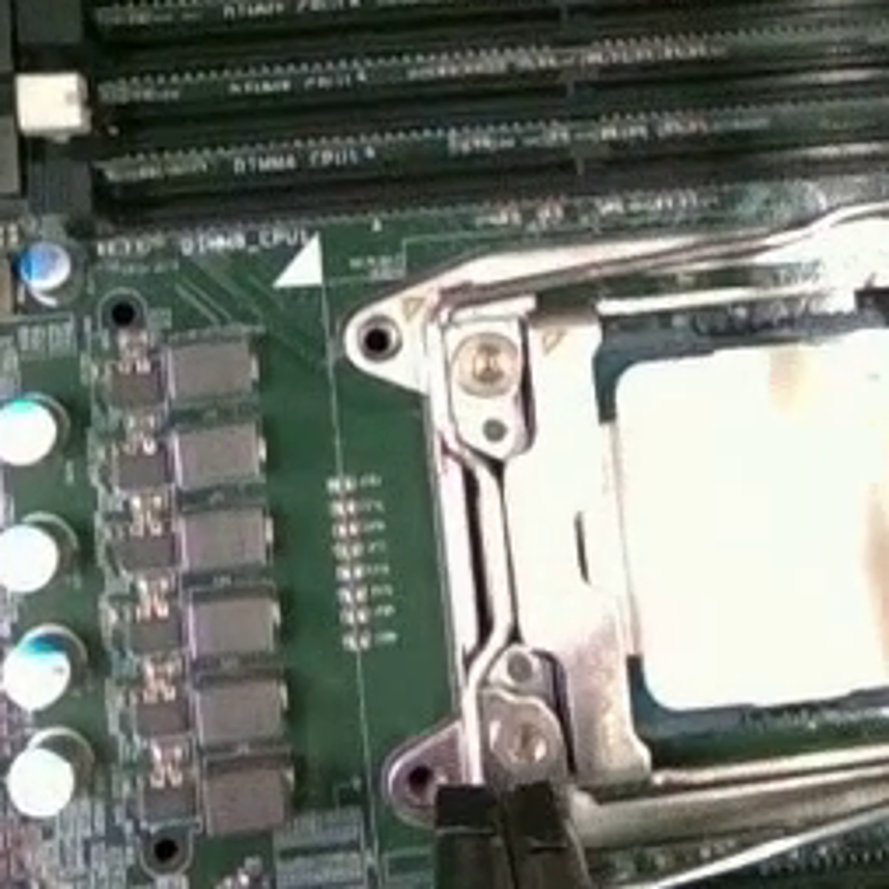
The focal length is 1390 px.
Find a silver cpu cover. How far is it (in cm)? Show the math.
Location: (757, 477)
Edge pixels: (714, 238), (789, 822)
Span in pixels = √((789 - 714)² + (822 - 238)²) = 589 px
True span ≈ 7.5 cm
Distance from the camera = focal length · true span / span in pixels = 1390 · 7.5 / 589 = 17.7 cm
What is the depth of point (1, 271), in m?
0.175
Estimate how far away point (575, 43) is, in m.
0.184
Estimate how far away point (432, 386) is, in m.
0.175
